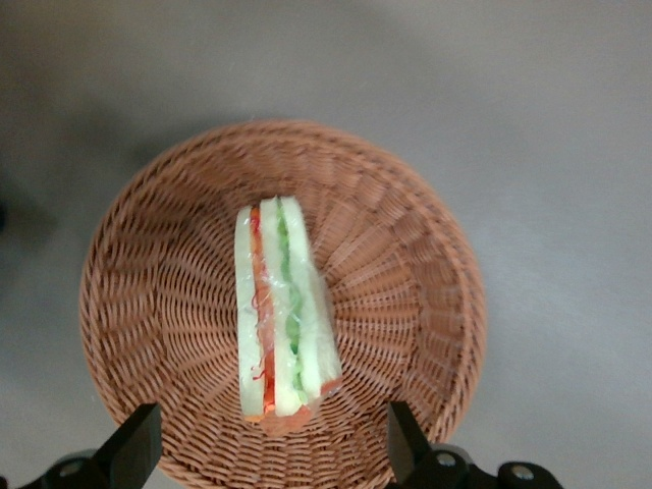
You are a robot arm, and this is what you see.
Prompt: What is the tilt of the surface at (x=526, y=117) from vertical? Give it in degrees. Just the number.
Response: 90

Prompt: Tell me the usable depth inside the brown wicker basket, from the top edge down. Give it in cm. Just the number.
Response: 4.5

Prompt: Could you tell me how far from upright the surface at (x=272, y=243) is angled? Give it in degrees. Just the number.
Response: 51

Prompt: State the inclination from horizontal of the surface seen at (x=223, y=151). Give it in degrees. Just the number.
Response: 63

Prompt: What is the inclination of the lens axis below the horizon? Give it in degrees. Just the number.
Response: 83

